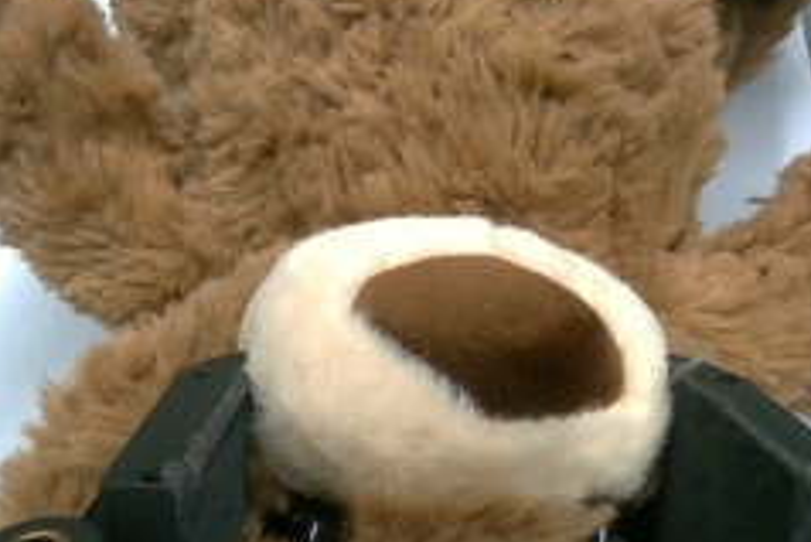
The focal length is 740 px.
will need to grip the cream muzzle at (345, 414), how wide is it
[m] The cream muzzle at (345, 414): about 0.05 m.
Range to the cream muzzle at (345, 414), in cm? It's about 9 cm away.
